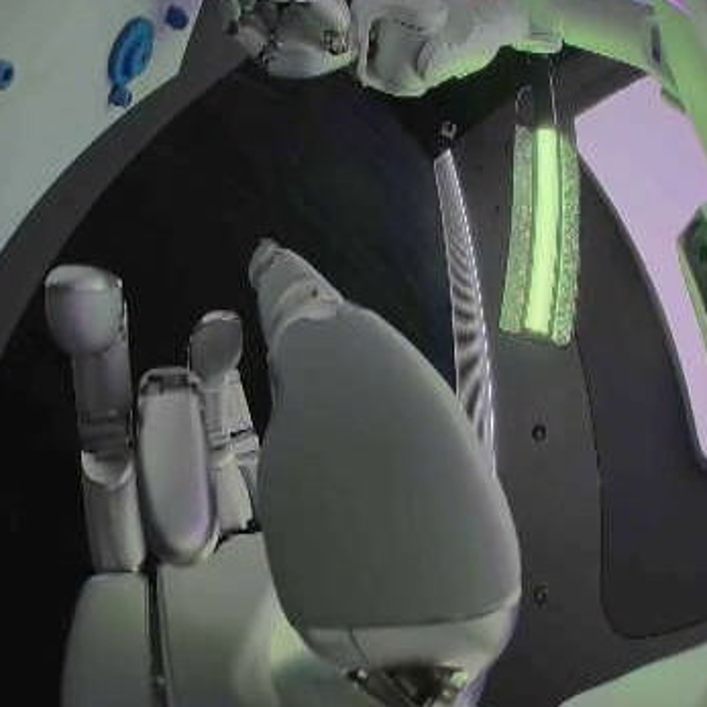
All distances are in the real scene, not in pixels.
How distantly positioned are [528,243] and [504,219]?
1594mm

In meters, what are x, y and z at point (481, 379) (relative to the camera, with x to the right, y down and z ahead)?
(0.727, 0.111, 1.499)

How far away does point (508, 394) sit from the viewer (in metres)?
1.383

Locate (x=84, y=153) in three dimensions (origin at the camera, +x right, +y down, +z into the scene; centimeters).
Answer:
(-27.5, -18.3, 17.4)

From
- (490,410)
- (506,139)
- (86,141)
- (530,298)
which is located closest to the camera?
(86,141)

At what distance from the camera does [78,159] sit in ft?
0.551

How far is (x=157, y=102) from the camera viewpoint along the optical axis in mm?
282

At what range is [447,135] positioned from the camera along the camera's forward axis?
8.025 ft

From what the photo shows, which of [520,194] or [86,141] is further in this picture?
[520,194]

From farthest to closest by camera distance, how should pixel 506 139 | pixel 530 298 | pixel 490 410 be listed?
pixel 506 139 → pixel 490 410 → pixel 530 298

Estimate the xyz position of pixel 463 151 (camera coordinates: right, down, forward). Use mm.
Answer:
(1084, -1491, 2298)

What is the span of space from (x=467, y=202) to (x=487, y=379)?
48.97 inches

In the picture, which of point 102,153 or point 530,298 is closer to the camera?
point 102,153

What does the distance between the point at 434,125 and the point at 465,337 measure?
1919mm

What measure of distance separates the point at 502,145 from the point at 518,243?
83.34 inches

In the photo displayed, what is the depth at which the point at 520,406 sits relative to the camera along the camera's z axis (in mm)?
1315

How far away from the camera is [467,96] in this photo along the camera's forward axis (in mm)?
2125

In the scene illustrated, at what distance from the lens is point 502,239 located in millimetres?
1721

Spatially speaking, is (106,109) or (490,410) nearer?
(106,109)

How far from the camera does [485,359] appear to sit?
1536 millimetres

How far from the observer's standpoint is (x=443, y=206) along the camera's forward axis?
2.246 metres

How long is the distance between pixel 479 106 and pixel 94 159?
9.672 ft

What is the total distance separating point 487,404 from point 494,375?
0.139 m
